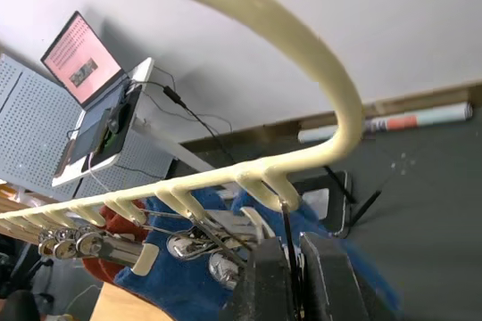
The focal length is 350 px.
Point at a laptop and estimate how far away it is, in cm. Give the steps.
Location: (78, 59)
Edges: (81, 16), (99, 161)
Size in pixels = sqrt((99 - 81)^2 + (161 - 16)^2) = 146 px
Actual size ≈ 46.0 cm
Depth = focal length * actual size / size in pixels = 350 * 46.0 / 146 = 110.3 cm
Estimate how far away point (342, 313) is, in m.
0.065
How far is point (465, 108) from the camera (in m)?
1.027
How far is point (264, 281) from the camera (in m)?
0.073
